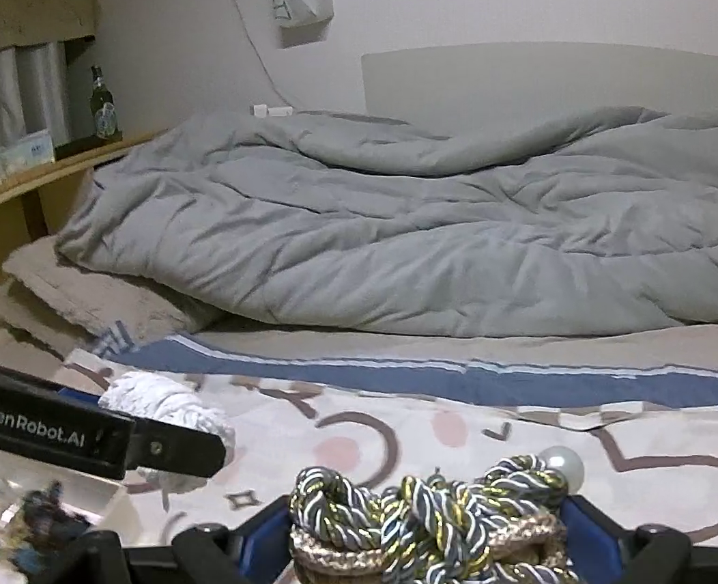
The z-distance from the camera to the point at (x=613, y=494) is 0.33 m.
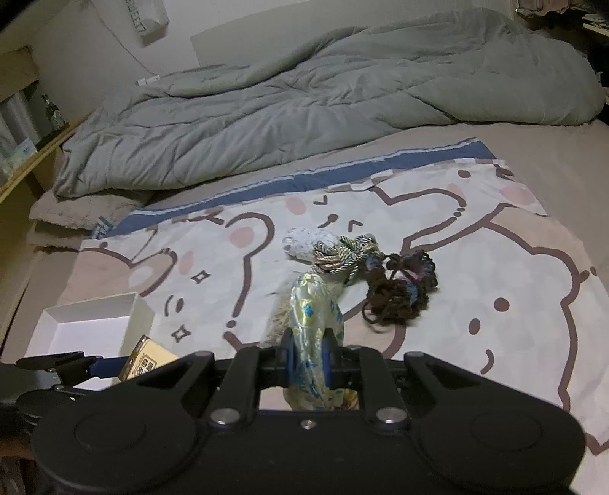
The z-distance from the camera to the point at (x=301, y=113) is 0.60 m.
